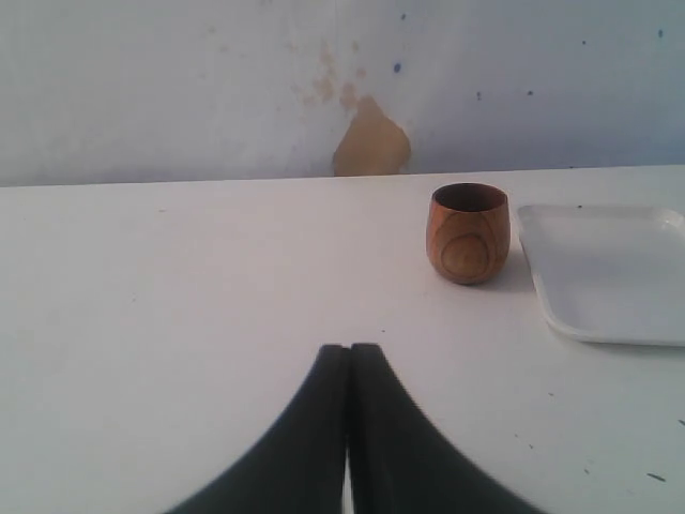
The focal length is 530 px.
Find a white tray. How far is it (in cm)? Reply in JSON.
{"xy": [607, 265], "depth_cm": 49.7}
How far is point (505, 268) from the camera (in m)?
0.502
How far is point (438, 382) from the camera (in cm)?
37.1
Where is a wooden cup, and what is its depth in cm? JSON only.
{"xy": [469, 230], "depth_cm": 45.2}
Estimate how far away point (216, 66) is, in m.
0.699
